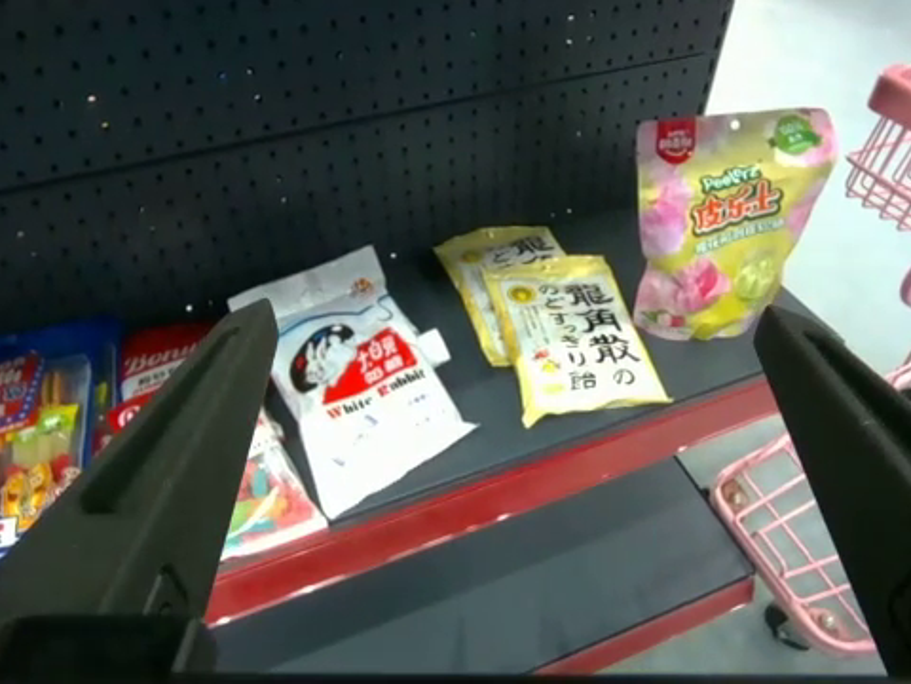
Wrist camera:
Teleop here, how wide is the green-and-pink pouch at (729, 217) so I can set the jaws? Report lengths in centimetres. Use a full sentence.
For the green-and-pink pouch at (729, 217), the width is 15.2 centimetres.
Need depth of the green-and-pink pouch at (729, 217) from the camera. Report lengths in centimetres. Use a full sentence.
Looking through the camera, the green-and-pink pouch at (729, 217) is about 52.8 centimetres away.
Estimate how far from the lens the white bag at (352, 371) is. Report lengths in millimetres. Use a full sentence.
The distance between the lens and the white bag at (352, 371) is 515 millimetres.
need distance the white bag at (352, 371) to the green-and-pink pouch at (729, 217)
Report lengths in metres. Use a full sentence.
The white bag at (352, 371) and the green-and-pink pouch at (729, 217) are 0.345 metres apart.
